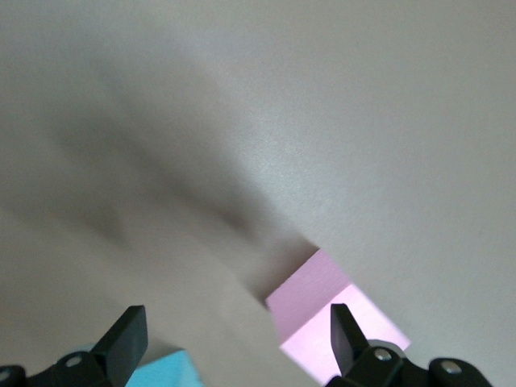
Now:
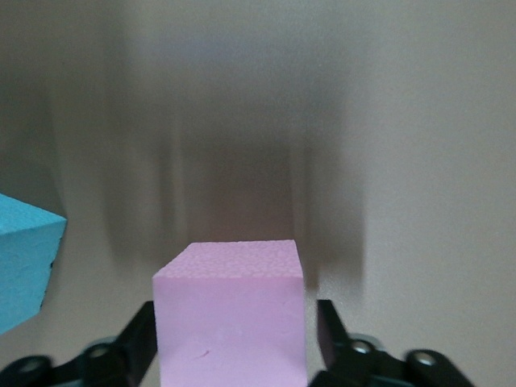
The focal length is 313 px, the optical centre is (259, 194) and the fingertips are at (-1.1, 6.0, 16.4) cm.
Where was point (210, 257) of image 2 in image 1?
[291, 304]
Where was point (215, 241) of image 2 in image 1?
[278, 286]
